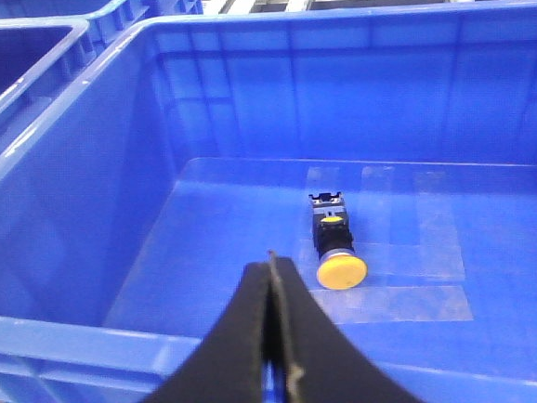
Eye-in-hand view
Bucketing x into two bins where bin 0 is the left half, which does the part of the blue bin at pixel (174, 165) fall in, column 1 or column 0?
Column 0.
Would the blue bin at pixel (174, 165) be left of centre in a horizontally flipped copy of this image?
No.
